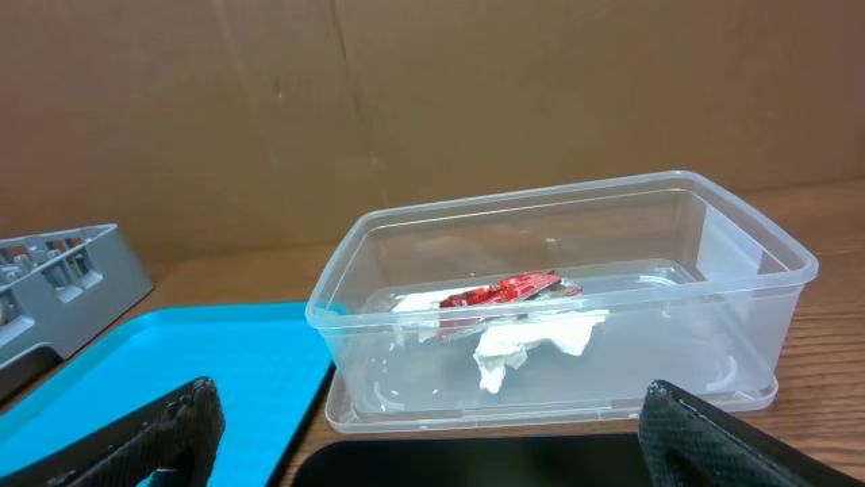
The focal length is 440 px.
The TCP must translate sideways to align with the teal tray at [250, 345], by 18.7 cm left.
The approach depth from the fingertips to the teal tray is about 29.5 cm.
